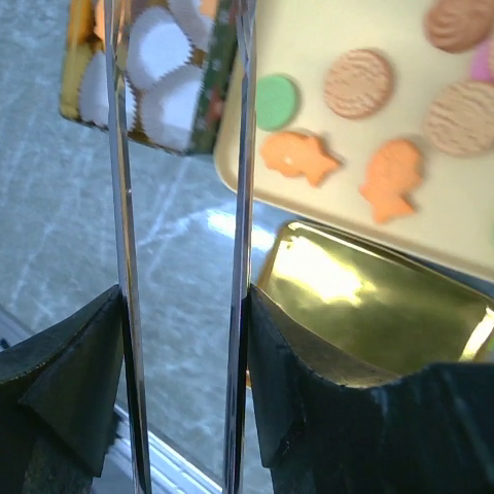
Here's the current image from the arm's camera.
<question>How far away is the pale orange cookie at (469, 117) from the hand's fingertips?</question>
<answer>9.2 inches</answer>
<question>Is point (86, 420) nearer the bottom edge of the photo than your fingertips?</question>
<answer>yes</answer>
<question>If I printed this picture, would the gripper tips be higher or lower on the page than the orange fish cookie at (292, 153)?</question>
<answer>lower</answer>
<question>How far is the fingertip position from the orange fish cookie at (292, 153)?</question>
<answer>8.5 inches</answer>
